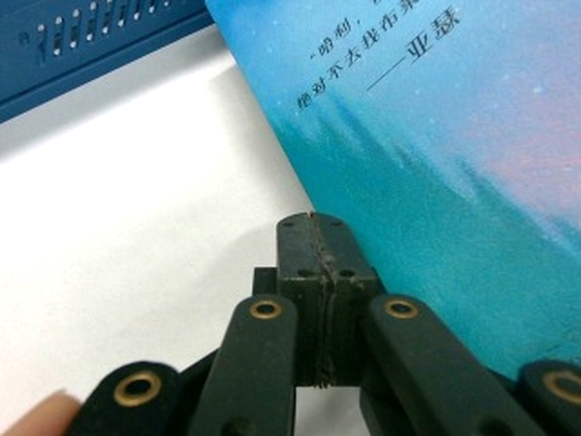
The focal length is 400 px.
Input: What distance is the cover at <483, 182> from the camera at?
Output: approx. 0.078 m
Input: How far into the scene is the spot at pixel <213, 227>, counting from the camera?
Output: approx. 0.124 m
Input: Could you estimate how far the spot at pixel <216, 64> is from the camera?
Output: approx. 0.157 m
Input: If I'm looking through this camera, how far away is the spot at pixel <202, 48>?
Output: approx. 0.162 m
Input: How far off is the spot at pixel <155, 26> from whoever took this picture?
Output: approx. 0.154 m
